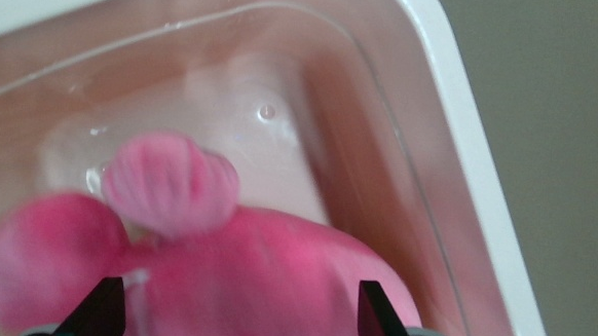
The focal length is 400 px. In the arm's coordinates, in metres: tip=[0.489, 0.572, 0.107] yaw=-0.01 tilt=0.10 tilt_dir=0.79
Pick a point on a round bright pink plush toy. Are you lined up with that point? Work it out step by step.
Round bright pink plush toy: pixel (240, 302)
Spot straight below the gripper: (245, 288)
Gap right in the picture ≈ -0.002 m
Gap up in the picture ≈ -0.006 m
Picture right, in the arm's axes = (cos(yaw), sin(yaw)) = (cos(-0.01), sin(-0.01)) = (1.000, -0.010)
Picture up, in the arm's axes = (-sin(yaw), cos(yaw)) = (0.010, 1.000)
Move = gap right × picture right + gap up × picture up = -0.002 × (1.000, -0.010) + (-0.006) × (0.010, 1.000) = (-0.002, -0.006) m
Target = tip + move = (0.489, 0.572) + (-0.002, -0.006) = (0.487, 0.566) m
Length of the move = √((-0.002)² + (-0.006)²) = 0.006 m
Lined up (within 0.02 m)? 0.006 < 0.02, so yes
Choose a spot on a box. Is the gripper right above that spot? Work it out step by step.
Box: pixel (276, 36)
Spot straight below the gripper: (245, 288)
Gap right in the picture ≈ 0.022 m
Gap up in the picture ≈ 0.122 m
Picture right, in the arm's axes = (cos(yaw), sin(yaw)) = (cos(-0.01), sin(-0.01)) = (1.000, -0.010)
Picture up, in the arm's axes = (-sin(yaw), cos(yaw)) = (0.010, 1.000)
Move = gap right × picture right + gap up × picture up = 0.022 × (1.000, -0.010) + 0.122 × (0.010, 1.000) = (0.023, 0.122) m
Target = tip + move = (0.489, 0.572) + (0.023, 0.122) = (0.512, 0.694) m
Length of the move = √(0.023² + 0.122²) = 0.124 m
Lined up (within 0.02 m)? 0.124 ≥ 0.02, so no
